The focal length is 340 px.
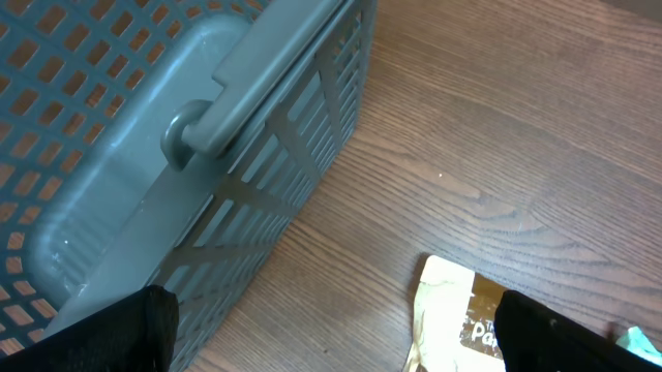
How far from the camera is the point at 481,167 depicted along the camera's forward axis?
351 millimetres

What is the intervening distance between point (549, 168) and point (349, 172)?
0.678 feet

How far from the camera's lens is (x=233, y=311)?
0.354 m

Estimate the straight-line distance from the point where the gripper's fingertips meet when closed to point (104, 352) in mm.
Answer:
53

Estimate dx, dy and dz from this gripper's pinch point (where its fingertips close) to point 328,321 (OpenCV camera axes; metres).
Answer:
(-0.003, 0.104, 0.245)

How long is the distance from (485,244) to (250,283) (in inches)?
9.65

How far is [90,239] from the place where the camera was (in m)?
0.365

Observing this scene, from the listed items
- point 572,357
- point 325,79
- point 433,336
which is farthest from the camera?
point 433,336

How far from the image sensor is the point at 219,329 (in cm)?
35.2

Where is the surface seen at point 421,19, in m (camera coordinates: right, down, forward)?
(0.105, -0.198, 0.394)

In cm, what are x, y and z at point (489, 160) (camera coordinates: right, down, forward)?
(16.5, -2.7, 35.1)

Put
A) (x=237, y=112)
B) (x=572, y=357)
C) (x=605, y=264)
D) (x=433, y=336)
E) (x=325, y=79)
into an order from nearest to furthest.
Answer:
(x=572, y=357) → (x=237, y=112) → (x=325, y=79) → (x=433, y=336) → (x=605, y=264)

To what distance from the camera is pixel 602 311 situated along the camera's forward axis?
31.1cm

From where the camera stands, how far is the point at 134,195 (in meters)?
0.369

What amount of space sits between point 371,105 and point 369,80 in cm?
3.2

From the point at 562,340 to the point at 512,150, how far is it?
323mm

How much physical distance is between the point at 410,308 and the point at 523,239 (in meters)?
0.133

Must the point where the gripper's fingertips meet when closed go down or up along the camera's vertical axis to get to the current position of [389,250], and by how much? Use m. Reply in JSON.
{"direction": "down", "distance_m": 0.032}

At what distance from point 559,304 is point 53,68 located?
50.7cm

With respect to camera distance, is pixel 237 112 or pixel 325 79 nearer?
pixel 237 112

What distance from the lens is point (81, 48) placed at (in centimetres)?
30.1

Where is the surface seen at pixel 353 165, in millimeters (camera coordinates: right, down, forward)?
(23, -23, 368)

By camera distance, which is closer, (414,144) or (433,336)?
(433,336)

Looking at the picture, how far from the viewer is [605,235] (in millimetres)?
324

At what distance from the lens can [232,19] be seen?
392mm

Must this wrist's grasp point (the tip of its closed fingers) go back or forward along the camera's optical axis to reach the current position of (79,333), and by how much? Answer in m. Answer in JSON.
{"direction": "back", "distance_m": 0.030}
